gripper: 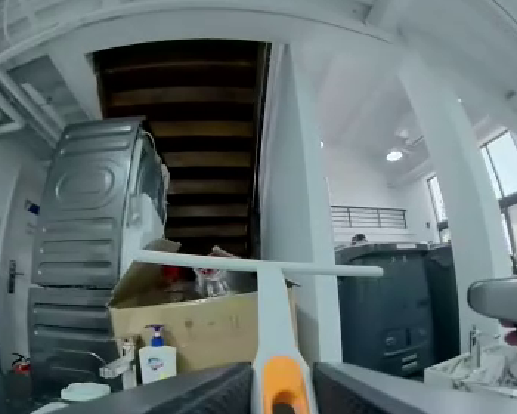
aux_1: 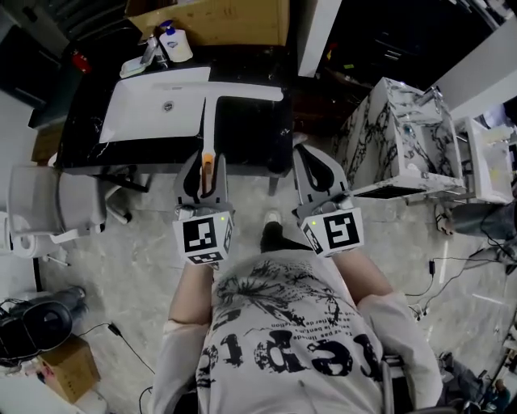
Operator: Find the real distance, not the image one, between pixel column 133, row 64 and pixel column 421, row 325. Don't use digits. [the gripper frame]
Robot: eight feet
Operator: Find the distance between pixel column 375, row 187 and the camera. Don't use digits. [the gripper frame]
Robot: eighteen feet
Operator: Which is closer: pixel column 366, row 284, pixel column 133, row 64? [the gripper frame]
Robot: pixel column 366, row 284
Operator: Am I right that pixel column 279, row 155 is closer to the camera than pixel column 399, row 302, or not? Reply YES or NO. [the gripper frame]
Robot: NO
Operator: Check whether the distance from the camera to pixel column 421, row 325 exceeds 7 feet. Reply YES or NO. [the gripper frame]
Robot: NO
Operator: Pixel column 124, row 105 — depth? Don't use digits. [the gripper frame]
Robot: five feet
